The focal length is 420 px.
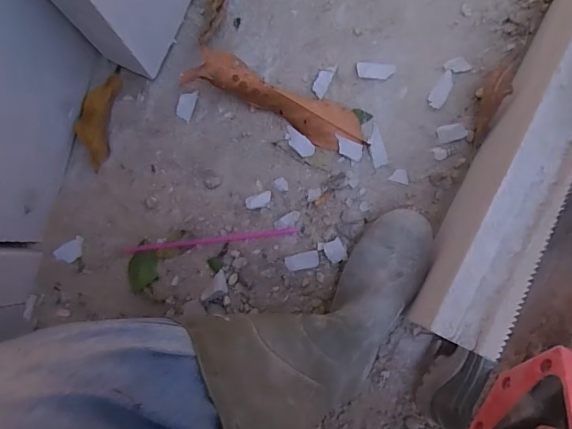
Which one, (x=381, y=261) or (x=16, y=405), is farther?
(x=381, y=261)

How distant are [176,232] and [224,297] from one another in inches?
4.58

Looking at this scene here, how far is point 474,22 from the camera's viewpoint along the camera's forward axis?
63.4 cm

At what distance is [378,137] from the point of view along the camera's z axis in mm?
599

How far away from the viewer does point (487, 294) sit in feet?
1.350

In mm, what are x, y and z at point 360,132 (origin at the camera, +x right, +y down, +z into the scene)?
(106, -112, 598)

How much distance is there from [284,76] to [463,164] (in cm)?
28.8

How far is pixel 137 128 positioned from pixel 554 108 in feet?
1.739

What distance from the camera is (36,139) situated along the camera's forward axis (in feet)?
1.788

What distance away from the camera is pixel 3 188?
51.3 cm

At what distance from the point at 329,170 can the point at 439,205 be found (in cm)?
17.2

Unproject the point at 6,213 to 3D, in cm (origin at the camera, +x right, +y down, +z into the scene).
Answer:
(-33.5, 0.2, 52.6)

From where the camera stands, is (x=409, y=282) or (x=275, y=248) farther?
(x=275, y=248)

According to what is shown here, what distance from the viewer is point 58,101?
56.5 centimetres

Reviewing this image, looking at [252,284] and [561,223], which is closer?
[561,223]

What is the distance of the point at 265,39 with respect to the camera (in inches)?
24.75

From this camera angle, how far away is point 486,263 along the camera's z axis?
0.411 meters

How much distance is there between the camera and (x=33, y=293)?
1.899 feet

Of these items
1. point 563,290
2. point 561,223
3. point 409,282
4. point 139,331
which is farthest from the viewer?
point 409,282

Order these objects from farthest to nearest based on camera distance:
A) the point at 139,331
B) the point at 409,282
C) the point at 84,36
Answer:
the point at 84,36
the point at 409,282
the point at 139,331

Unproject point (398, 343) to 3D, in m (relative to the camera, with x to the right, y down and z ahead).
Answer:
(0.168, 0.193, 0.595)

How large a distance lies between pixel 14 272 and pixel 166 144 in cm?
26.0

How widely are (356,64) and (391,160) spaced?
0.142 m
